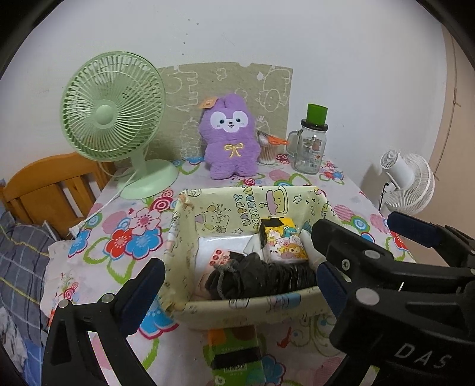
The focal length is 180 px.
the purple plush bunny breadth (m) = 0.137
nearer item, the pale yellow cartoon-print fabric basket vs the purple plush bunny = pale yellow cartoon-print fabric basket
